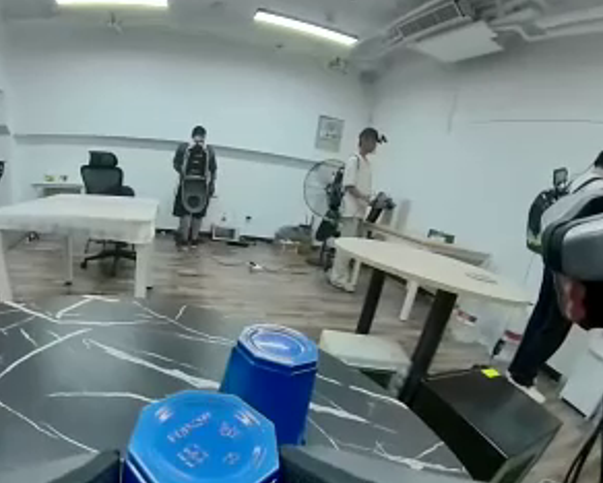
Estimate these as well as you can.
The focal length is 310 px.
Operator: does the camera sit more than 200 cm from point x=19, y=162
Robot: Yes
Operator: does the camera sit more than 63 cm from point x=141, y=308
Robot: No
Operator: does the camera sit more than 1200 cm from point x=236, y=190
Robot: No
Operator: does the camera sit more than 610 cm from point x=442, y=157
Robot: No
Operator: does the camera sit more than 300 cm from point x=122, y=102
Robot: Yes
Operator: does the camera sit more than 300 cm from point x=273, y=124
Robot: Yes
